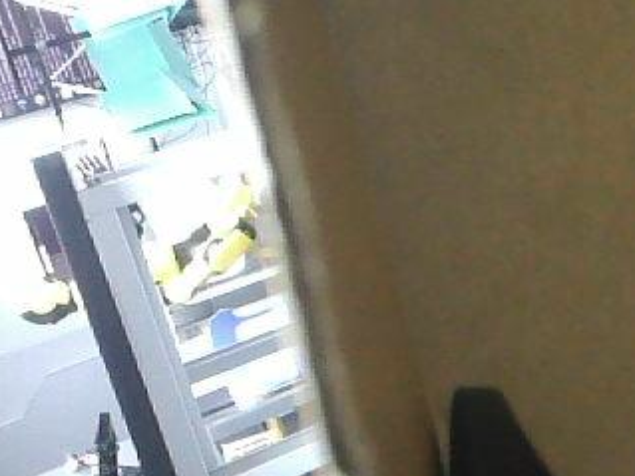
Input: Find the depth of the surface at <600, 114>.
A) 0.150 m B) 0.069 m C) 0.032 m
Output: A)
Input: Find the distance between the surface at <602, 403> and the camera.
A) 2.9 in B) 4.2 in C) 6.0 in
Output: C)
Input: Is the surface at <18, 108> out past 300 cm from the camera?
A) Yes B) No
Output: A)
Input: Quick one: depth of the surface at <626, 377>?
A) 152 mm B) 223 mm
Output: A)
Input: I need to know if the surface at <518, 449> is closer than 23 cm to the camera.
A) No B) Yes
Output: B)
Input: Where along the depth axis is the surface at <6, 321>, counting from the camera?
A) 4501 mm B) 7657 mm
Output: A)
